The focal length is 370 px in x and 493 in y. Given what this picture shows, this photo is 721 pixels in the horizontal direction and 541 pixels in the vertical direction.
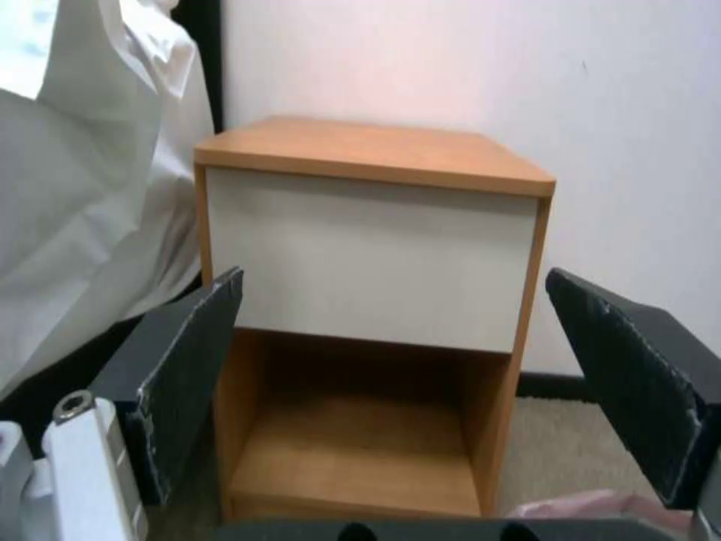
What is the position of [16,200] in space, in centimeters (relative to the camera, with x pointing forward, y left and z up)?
(20.0, 19.1, 2.8)

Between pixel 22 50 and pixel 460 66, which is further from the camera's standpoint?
pixel 460 66

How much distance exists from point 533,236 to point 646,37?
18.41 inches

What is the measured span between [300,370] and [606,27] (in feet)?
2.362

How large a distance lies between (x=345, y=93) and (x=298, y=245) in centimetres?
34.5

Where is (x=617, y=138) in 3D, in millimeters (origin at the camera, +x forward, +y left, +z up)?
(667, -474, 180)

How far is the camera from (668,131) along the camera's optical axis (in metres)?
0.659

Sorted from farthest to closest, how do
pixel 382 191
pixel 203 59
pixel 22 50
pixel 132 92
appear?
pixel 203 59
pixel 382 191
pixel 132 92
pixel 22 50

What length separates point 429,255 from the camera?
1.315 ft

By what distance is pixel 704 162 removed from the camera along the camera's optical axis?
671 mm

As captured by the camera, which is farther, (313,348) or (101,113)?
(313,348)

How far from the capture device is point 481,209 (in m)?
0.383

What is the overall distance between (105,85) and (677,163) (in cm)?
87.6

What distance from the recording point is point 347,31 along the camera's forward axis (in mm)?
637

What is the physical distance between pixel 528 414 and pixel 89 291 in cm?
79.9

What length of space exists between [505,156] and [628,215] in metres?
0.416

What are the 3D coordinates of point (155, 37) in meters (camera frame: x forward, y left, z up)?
(0.420, 0.238, 0.202)

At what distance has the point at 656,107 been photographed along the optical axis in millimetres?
649

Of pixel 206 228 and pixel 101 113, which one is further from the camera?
pixel 206 228

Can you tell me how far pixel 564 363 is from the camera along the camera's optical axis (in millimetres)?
804

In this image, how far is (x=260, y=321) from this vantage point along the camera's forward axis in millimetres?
433

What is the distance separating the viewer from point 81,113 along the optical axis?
8.49 inches

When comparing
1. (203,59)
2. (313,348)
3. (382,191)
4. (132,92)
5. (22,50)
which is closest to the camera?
(22,50)
